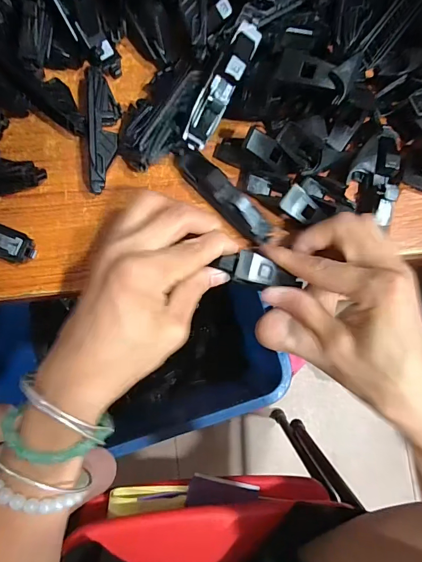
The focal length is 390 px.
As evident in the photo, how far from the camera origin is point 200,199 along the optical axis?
0.257 m

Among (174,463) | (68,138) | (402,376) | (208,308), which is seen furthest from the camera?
(174,463)

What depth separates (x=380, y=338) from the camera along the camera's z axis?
197 millimetres

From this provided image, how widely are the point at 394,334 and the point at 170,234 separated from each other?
0.125m

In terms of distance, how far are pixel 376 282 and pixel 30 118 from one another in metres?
0.235

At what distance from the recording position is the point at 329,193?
0.263 meters

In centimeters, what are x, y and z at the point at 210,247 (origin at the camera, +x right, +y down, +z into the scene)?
(0.0, -1.9, 21.8)

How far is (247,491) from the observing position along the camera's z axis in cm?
52.0

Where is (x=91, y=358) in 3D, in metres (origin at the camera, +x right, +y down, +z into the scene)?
(-0.060, 0.039, 0.195)

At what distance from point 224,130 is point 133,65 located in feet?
0.248

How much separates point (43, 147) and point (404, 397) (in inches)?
10.19

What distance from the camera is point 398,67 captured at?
26.3cm

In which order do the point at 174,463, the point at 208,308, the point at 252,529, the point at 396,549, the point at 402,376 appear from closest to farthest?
the point at 402,376 → the point at 396,549 → the point at 252,529 → the point at 208,308 → the point at 174,463

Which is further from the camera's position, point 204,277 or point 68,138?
point 68,138

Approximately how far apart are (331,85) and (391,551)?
39.0 centimetres

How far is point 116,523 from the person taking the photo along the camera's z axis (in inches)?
16.15

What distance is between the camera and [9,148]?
0.248 m

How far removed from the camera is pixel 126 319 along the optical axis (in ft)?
0.623

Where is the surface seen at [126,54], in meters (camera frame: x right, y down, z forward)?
(-0.057, -0.154, 0.263)

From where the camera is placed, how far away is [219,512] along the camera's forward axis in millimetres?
430

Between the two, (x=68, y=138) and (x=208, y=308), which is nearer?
(x=68, y=138)

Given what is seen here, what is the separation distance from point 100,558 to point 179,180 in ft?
1.129

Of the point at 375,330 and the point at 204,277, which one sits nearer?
the point at 375,330
